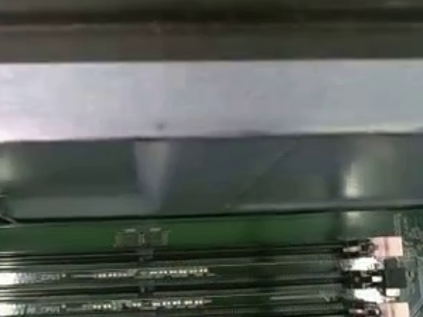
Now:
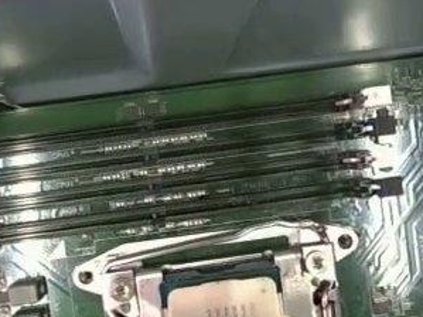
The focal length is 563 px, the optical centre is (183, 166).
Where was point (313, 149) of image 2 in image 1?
[318, 295]
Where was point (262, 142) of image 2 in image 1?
[266, 283]
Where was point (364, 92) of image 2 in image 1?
[374, 241]
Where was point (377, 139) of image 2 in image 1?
[385, 291]
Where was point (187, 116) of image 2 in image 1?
[189, 249]
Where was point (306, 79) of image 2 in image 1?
[314, 222]
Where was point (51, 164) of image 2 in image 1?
[39, 287]
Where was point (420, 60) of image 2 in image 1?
out of view
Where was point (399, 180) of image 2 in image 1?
out of view
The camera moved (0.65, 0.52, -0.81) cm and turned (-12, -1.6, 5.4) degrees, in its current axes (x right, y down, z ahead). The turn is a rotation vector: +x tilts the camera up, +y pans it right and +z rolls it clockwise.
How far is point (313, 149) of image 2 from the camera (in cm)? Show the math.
Match in image 1: (318, 295)
Lens distortion: small
Corrected for the turn = (318, 295) rotated by (12, 1.6, -5.4) degrees = (337, 162)
Parallax in x = 337 − 313 = 24 px
Pixels from centre = 337 − 183 = 154 px
Depth = (focal length × move right − pixels from centre × move ahead) ÷ parallax = (563 × 0.65 − 154 × (-0.81)) ÷ 24 = (365.95 − (-124.74)) ÷ 24 = 490.69 ÷ 24 = 20.4 cm
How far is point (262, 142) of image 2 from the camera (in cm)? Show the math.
Match in image 1: (266, 283)
Lens distortion: small
Corrected for the turn = (266, 283) rotated by (12, 1.6, -5.4) degrees = (285, 155)
Parallax in x = 285 − 262 = 23 px
Pixels from centre = 285 − 183 = 102 px
Depth = (focal length × move right − pixels from centre × move ahead) ÷ parallax = (563 × 0.65 − 102 × (-0.81)) ÷ 23 = (365.95 − (-82.62)) ÷ 23 = 448.57 ÷ 23 = 19.5 cm
